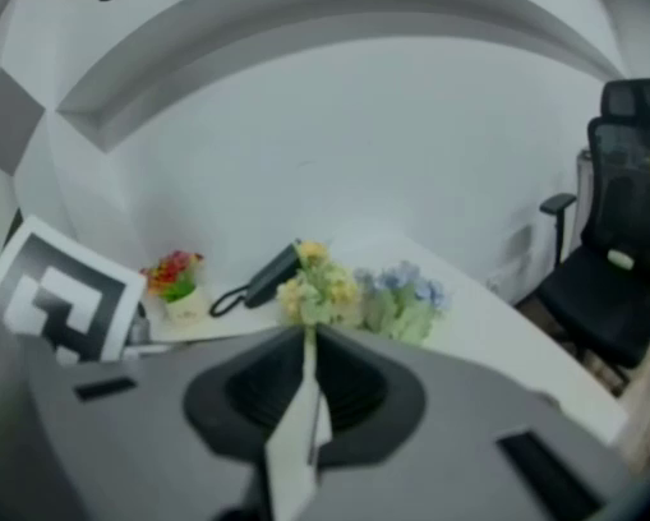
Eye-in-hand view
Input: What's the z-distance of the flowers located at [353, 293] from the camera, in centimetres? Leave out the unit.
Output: 31.0
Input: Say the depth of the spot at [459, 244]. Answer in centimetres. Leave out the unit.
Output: 60.9
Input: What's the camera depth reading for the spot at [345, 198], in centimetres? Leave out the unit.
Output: 49.1
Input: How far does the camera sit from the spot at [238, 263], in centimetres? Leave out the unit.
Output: 53.0
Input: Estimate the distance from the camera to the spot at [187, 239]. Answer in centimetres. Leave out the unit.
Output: 48.0
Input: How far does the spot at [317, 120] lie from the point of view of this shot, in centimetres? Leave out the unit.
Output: 39.6
